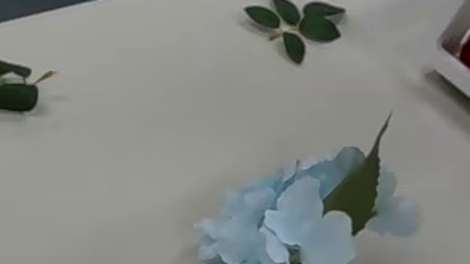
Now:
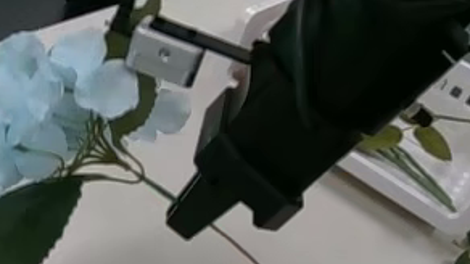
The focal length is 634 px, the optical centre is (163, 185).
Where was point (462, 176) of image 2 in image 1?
out of view
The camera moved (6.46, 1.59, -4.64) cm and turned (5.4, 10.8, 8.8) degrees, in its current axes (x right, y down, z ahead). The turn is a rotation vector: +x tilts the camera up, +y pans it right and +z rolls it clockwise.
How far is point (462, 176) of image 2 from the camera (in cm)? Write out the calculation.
Match in image 1: out of view, so can't triangulate
Estimated depth ≈ 84.8 cm
